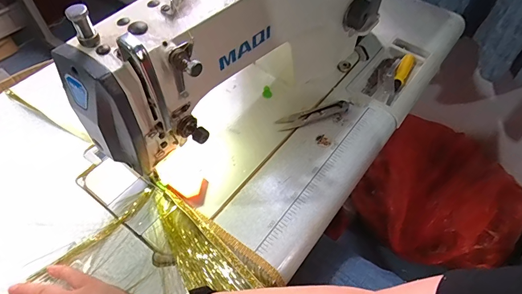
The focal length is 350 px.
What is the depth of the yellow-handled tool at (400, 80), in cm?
59.7
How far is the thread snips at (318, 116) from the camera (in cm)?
54.2
